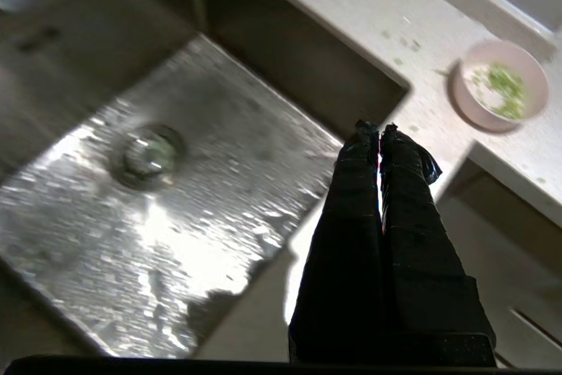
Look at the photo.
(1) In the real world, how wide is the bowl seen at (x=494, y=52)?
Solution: 0.119 m.
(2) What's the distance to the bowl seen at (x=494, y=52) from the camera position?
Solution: 0.505 m.
